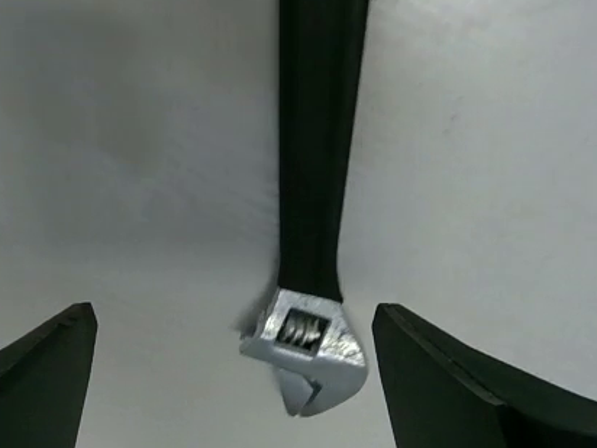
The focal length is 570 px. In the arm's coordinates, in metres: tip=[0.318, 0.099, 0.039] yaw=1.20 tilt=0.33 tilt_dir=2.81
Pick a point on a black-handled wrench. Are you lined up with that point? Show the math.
Black-handled wrench: at (320, 137)
Spot straight below the gripper: (235, 221)
Offset right in the picture ≈ 0.026 m
Offset up in the picture ≈ 0.033 m
Picture right, in the arm's axes = (cos(yaw), sin(yaw)) = (cos(1.20), sin(1.20)) = (0.362, 0.932)
Picture up, in the arm's axes = (-sin(yaw), cos(yaw)) = (-0.932, 0.362)
Move = offset right × picture right + offset up × picture up = 0.026 × (0.362, 0.932) + 0.033 × (-0.932, 0.362) = (-0.021, 0.036) m
Goal = tip + move = (0.318, 0.099) + (-0.021, 0.036) = (0.297, 0.135) m
Distance to move = √((-0.021)² + 0.036²) = 0.042 m
Lined up (within 0.02 m)? 0.042 ≥ 0.02, so no
